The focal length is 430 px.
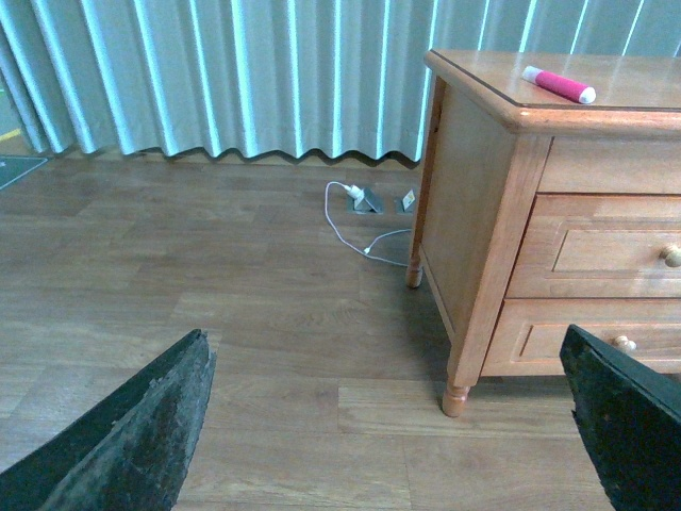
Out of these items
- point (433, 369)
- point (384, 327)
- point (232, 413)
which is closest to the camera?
point (232, 413)

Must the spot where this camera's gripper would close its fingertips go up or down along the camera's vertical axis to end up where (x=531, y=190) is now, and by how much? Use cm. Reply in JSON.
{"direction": "up", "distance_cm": 10.0}

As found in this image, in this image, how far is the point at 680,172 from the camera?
1.512 ft

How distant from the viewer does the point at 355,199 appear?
1.390 m

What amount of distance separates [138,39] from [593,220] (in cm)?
149.1

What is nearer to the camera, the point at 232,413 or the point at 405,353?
the point at 232,413

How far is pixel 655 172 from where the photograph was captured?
0.458 meters

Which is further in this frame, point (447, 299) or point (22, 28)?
point (22, 28)

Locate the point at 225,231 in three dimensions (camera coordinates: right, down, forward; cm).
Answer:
(-33.1, -8.7, 122.0)

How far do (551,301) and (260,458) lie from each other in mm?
481

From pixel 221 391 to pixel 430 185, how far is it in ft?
1.795

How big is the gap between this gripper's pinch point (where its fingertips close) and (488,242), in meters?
0.438

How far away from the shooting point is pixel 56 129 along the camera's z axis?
5.227 ft

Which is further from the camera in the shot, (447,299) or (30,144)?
(30,144)

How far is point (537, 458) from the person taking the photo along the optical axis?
2.137 ft

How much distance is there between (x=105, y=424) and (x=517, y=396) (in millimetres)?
797

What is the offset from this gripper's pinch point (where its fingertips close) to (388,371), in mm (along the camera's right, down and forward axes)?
(83, 185, 699)

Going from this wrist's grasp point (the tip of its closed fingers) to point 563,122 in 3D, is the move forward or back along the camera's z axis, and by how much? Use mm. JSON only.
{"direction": "forward", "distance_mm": 307}

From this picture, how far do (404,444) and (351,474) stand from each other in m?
0.098

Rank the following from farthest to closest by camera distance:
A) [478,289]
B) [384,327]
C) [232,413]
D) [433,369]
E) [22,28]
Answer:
[22,28], [384,327], [433,369], [232,413], [478,289]

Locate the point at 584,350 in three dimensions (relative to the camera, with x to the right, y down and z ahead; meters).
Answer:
(0.053, 0.019, 0.092)

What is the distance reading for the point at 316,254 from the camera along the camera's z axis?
3.710 feet

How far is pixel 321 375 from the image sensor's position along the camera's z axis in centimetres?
78.9

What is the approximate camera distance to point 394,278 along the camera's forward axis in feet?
3.448

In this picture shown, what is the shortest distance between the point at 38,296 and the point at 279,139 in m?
0.997

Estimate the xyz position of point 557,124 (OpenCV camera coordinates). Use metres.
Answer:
(0.210, -0.133, 0.408)

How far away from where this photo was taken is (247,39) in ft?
4.678
